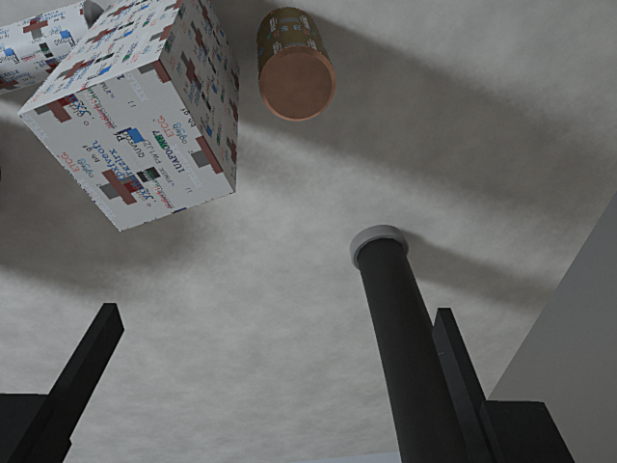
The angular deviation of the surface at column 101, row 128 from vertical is 90 deg.
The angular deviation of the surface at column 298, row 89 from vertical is 90 deg.
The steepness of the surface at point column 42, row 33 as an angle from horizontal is 37 deg.
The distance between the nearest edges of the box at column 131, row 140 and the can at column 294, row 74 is 26 mm.
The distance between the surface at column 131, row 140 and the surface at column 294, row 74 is 153 mm.
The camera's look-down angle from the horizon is 48 deg.
